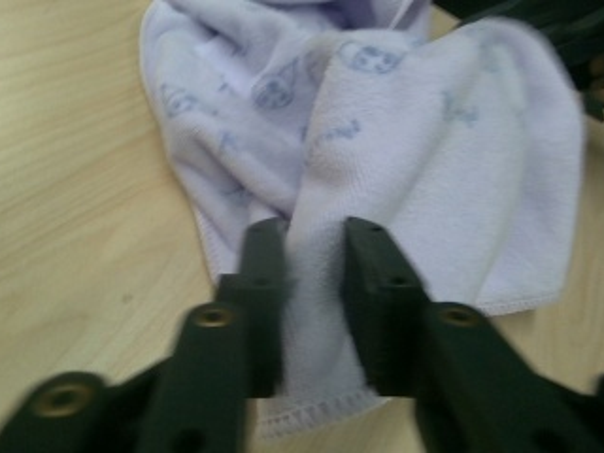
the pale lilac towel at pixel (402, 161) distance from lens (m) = 0.122
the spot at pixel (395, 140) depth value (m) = 0.125
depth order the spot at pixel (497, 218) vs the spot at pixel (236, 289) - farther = spot at pixel (497, 218)
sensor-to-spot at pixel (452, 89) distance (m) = 0.149
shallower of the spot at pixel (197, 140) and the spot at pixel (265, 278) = spot at pixel (265, 278)
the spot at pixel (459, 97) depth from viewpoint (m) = 0.156
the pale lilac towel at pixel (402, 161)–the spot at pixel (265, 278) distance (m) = 0.063
